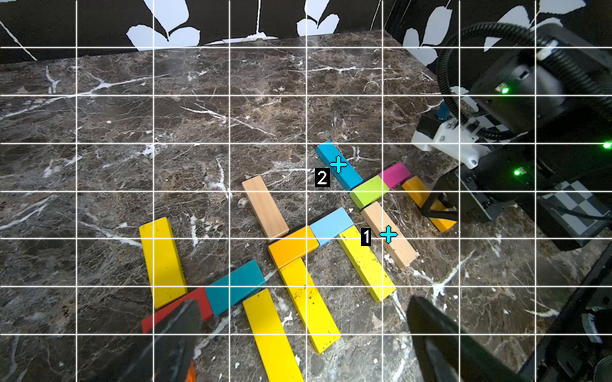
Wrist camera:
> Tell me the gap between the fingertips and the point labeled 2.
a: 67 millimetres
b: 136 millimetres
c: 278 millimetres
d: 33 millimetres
c
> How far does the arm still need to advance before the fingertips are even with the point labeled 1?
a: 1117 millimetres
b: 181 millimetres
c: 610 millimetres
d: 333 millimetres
b
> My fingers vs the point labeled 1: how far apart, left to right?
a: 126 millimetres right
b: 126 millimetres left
a
